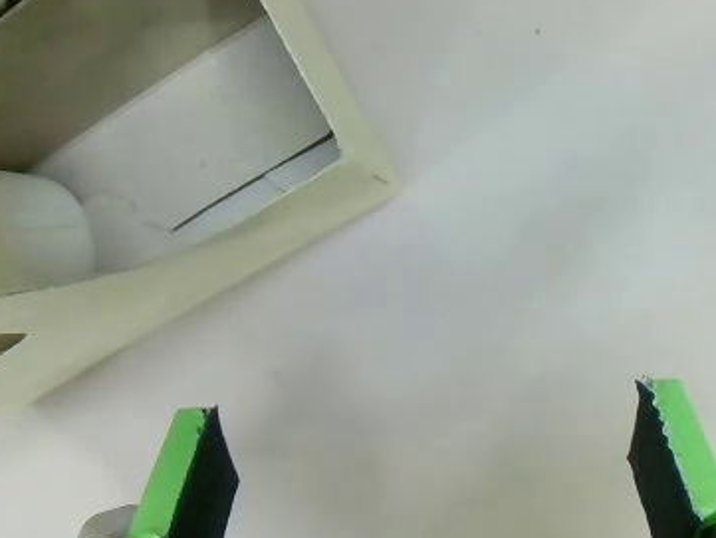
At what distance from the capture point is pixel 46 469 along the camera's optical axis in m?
0.275

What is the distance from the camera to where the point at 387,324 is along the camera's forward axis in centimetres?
24.4

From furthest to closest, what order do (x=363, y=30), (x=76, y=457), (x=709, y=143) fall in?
(x=76, y=457) → (x=363, y=30) → (x=709, y=143)

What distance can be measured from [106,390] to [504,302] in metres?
0.155

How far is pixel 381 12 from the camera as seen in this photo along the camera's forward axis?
247mm

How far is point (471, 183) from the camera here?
0.784 feet

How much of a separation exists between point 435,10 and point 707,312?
5.56 inches

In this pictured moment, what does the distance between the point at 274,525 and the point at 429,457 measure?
0.209 feet

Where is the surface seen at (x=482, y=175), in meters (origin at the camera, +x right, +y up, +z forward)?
(0.042, 0.031, 0.238)

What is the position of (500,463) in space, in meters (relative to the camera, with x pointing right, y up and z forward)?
(0.048, -0.066, 0.235)

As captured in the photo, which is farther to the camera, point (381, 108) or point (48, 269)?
point (381, 108)

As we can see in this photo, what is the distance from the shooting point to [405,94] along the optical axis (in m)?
0.244

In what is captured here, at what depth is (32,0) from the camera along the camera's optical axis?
0.573 ft

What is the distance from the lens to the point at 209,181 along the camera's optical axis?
26.0 cm

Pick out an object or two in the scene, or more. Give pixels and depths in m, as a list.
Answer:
- carrier (159,112): 0.265 m

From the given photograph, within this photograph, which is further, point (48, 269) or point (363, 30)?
point (363, 30)

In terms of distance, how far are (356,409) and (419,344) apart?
3.2 cm

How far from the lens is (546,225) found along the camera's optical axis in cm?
23.3
